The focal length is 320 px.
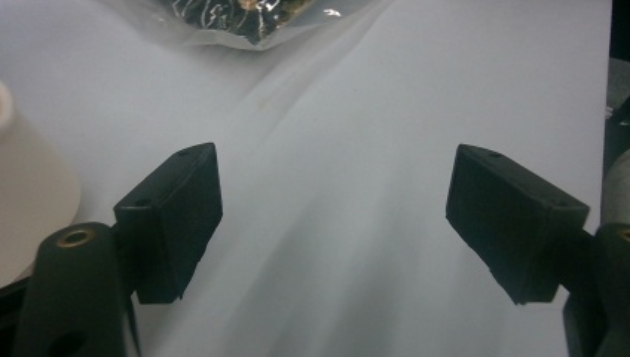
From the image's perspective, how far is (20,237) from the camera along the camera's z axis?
10.5 cm

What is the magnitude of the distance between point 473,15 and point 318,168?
0.179 m

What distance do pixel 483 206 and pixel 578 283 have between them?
0.027 metres

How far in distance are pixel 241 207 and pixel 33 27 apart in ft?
0.627

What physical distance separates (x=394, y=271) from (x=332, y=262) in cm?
2.4

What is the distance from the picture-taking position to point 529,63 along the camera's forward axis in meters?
0.199

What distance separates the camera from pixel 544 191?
7.6 cm

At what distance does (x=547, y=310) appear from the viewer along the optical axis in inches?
4.53

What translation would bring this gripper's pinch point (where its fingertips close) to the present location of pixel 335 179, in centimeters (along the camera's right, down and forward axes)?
(-0.1, -0.6, 3.1)

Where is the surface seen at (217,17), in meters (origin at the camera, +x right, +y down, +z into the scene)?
(-0.062, -0.105, 0.209)

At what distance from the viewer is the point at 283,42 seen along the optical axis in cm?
20.1

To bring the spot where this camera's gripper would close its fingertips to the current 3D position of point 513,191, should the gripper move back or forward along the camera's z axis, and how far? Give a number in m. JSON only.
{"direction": "back", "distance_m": 0.034}

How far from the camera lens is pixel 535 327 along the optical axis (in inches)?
4.37

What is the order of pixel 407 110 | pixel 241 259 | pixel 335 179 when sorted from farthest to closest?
pixel 407 110, pixel 335 179, pixel 241 259

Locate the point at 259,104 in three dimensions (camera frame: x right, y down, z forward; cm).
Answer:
(-2.8, -3.8, 16.9)

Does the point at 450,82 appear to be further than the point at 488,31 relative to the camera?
No

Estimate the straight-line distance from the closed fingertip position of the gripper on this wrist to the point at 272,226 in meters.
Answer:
0.034

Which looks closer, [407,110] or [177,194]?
[177,194]

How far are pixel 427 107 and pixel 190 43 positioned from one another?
0.145 meters

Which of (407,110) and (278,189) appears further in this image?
(407,110)

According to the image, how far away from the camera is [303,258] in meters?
0.122

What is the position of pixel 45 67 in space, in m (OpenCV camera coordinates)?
(-0.150, -0.062, 0.178)

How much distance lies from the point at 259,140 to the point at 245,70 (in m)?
0.054

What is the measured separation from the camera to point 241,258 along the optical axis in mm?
121

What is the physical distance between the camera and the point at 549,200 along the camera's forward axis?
2.86 inches

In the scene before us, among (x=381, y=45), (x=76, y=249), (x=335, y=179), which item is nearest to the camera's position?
(x=76, y=249)

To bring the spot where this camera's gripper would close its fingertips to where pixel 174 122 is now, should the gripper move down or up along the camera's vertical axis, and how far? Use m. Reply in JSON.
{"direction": "up", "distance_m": 0.034}
